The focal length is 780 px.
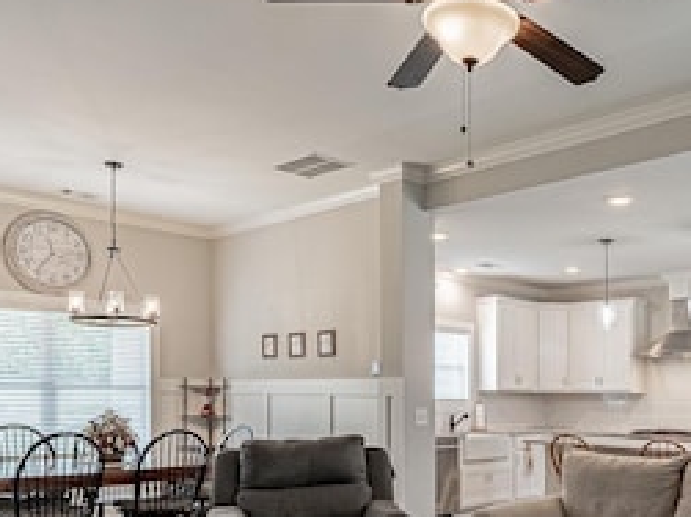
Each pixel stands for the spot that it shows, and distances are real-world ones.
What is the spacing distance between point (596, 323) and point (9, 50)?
6478 mm

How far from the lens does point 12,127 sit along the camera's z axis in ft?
17.6

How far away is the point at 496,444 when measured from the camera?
25.7ft

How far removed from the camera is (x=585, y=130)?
459 centimetres

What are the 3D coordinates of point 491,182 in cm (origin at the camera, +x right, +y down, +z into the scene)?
(100, -49, 526)

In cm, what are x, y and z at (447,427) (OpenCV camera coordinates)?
(111, 181, 810)

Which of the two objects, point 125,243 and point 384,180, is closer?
point 384,180

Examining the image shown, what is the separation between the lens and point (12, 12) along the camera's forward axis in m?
3.79

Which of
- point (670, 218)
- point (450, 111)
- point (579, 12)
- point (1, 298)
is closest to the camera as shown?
point (579, 12)

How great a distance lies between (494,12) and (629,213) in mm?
3648

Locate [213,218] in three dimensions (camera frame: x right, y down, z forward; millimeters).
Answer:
(-1150, -318, 7643)

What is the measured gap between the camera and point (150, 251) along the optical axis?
25.4ft

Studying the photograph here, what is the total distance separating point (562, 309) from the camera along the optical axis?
29.2ft

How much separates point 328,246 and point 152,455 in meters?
2.32

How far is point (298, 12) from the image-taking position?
352cm

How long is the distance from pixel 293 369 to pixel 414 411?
1732 millimetres

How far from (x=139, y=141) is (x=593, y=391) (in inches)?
221

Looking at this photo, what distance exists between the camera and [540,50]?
8.98ft

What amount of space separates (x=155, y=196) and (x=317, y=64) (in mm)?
3232

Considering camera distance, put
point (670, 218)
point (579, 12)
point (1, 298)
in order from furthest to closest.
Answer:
1. point (1, 298)
2. point (670, 218)
3. point (579, 12)

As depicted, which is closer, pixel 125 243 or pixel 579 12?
pixel 579 12

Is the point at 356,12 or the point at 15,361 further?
the point at 15,361

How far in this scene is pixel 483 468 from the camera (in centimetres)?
766
